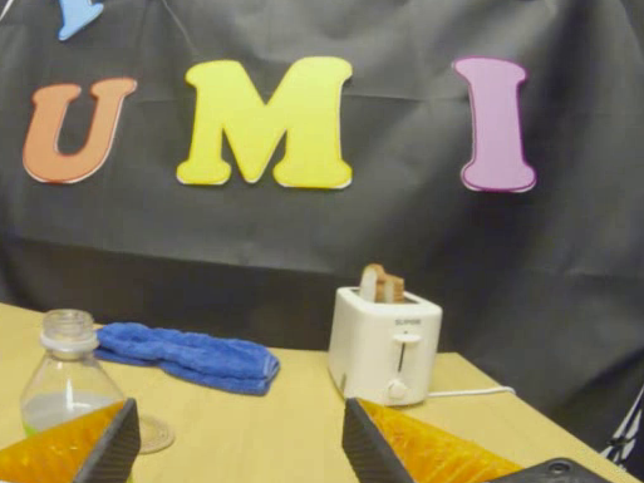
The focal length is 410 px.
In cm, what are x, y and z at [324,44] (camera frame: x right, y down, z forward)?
(2.3, -48.3, 77.9)

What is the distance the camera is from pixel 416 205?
0.722m

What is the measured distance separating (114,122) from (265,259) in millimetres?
523

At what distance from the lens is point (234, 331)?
2.517 feet

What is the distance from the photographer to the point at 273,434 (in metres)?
0.426

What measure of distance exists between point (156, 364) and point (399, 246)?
489mm

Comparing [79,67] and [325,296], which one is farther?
[79,67]

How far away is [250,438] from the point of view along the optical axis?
40.9 cm

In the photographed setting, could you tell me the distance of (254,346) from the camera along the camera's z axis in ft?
2.196

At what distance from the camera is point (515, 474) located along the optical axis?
7.6 cm

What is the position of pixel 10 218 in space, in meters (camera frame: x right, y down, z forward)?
(-0.809, -0.062, 0.820)

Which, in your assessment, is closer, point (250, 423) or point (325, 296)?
point (250, 423)

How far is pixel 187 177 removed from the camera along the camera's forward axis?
78.4cm

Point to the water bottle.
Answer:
(64, 382)

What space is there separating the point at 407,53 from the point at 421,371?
69.0cm

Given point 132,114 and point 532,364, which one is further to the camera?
point 132,114

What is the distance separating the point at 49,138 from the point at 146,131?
1.029 ft

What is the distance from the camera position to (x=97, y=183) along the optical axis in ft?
2.637
